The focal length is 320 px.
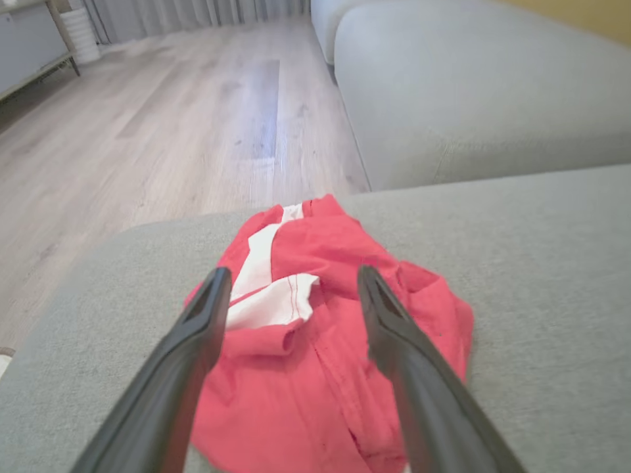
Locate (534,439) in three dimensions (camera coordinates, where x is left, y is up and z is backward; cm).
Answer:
(-11.0, -10.2, -16.0)

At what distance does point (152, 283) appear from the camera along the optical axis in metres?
0.270

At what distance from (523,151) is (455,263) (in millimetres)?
319

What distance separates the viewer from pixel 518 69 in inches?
22.58

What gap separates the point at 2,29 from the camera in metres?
1.536

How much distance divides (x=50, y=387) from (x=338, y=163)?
98.2cm

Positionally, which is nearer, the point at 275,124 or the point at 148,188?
the point at 148,188

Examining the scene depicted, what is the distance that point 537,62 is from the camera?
59.3 cm

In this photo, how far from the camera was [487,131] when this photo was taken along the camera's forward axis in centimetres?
47.9

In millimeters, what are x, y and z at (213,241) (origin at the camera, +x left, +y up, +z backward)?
(101, -5, -309)

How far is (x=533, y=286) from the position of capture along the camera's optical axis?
0.228 meters

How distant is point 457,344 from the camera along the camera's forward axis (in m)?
0.172

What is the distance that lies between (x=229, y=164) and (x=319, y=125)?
15.78 inches

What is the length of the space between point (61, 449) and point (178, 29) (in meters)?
3.651

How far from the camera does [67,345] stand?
23.0 centimetres

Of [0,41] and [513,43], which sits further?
[0,41]

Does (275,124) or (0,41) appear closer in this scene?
(275,124)

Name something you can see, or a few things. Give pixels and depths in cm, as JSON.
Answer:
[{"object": "wooden floor", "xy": [135, 132], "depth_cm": 138.8}, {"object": "garment", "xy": [326, 244], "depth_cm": 21.4}]
